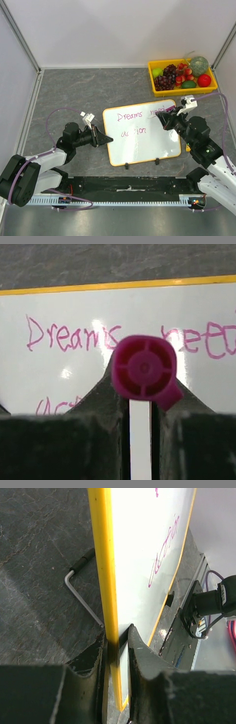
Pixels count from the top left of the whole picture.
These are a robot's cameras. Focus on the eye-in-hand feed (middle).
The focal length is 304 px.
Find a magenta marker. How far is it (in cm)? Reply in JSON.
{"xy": [145, 368], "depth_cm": 7.2}
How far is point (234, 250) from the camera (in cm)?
46.8
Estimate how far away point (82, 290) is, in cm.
28.9
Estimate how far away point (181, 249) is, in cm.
51.4
